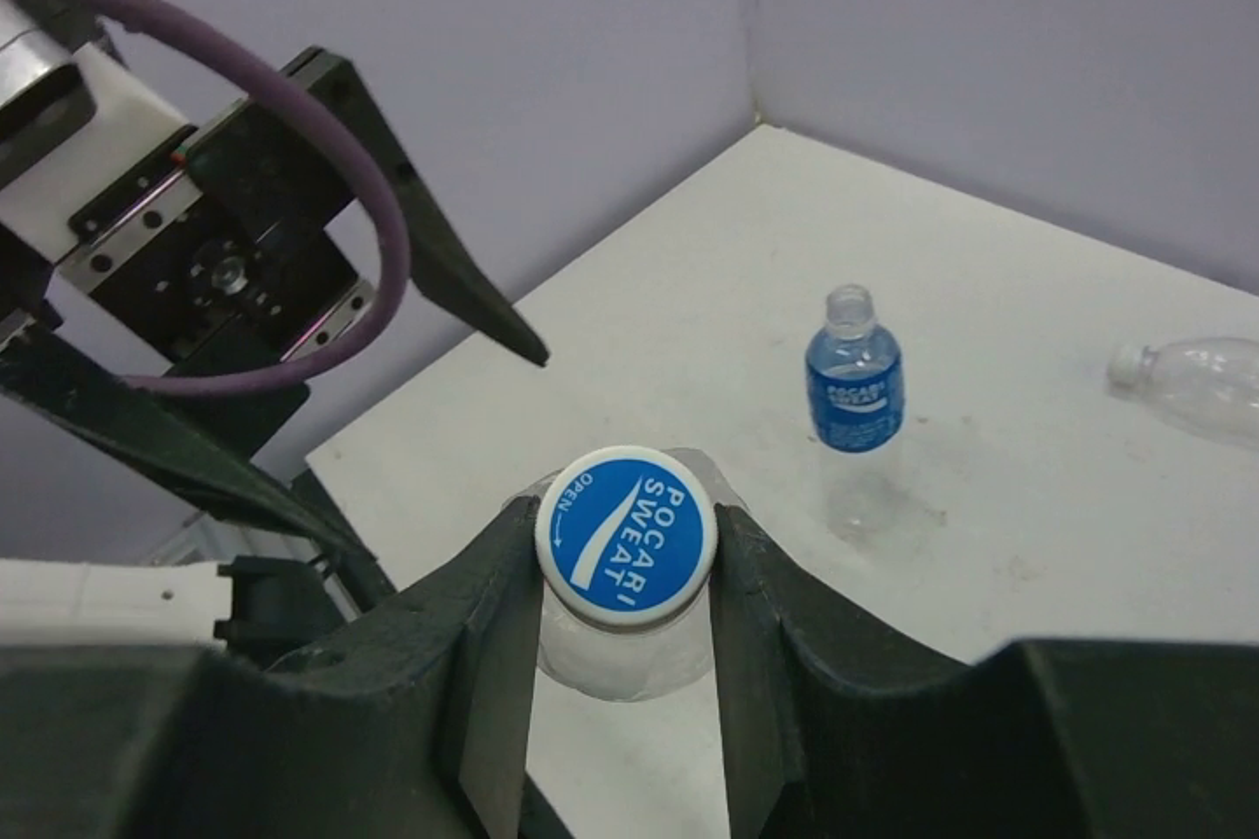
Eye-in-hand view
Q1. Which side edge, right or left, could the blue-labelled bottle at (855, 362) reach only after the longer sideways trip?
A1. left

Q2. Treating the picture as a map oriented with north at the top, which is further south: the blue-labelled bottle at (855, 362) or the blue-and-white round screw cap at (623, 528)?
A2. the blue-and-white round screw cap

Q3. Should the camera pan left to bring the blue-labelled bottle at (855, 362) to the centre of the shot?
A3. no

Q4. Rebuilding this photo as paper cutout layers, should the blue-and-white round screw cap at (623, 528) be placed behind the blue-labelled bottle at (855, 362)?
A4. no

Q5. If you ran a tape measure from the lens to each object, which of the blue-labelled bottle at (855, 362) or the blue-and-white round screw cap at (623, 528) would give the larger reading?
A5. the blue-labelled bottle

